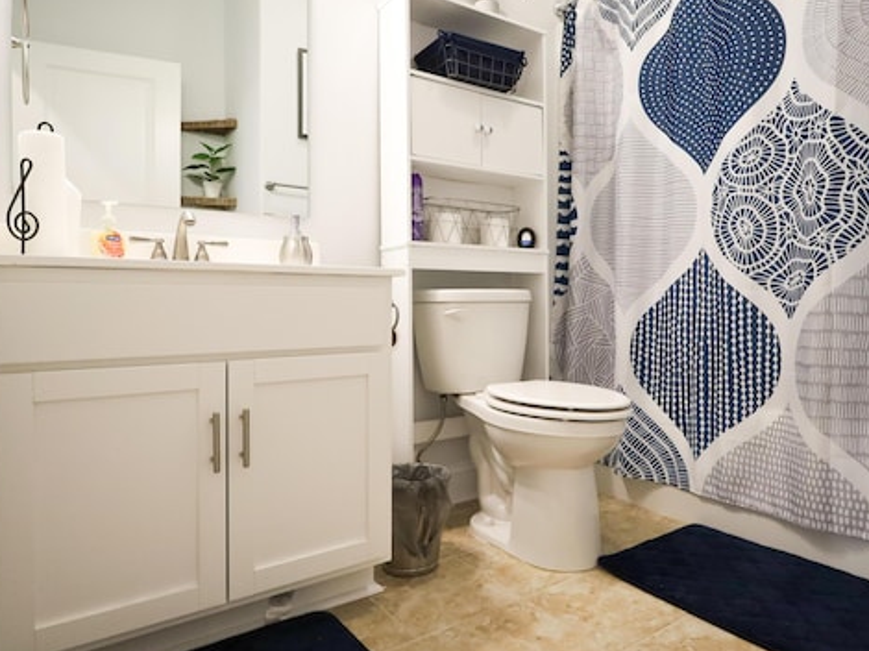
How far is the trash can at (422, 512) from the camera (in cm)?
164.7
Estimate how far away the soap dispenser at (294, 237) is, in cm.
172.1
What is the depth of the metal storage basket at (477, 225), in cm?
215.2
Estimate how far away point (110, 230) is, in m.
1.477
